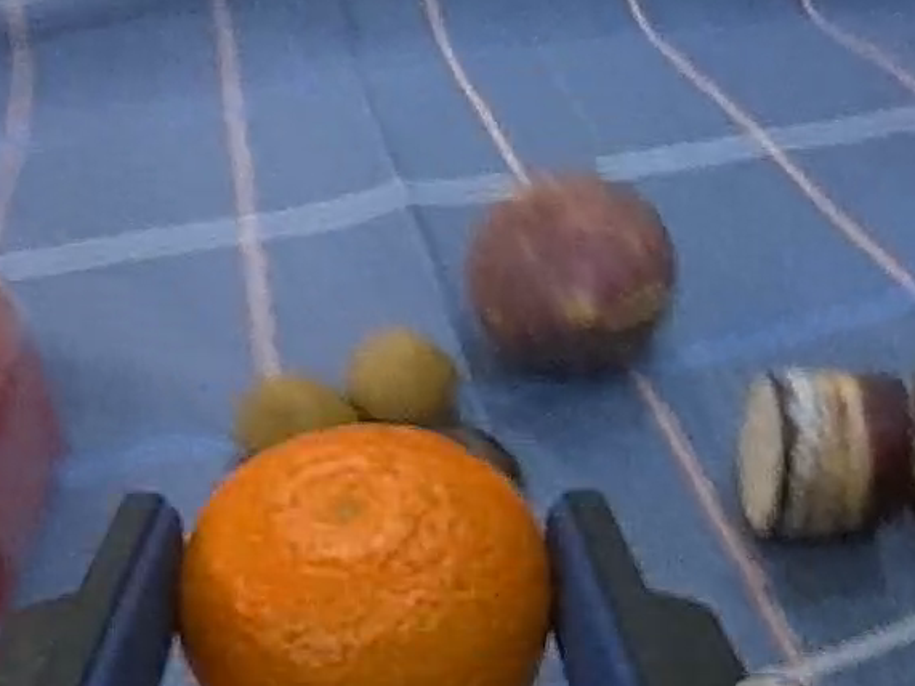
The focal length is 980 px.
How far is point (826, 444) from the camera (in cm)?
17.1
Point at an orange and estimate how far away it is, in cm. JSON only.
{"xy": [367, 573], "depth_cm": 10.1}
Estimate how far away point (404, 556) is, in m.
0.102
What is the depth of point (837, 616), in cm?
16.9
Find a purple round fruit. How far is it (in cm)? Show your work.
Pixel: (571, 268)
Endpoints: (467, 274), (675, 274)
Apparent span = 675 - 467 = 208 px
Real span ≈ 4.8 cm
Distance from the camera = focal length * real span / apparent span = 980 * 4.8 / 208 = 22.6 cm
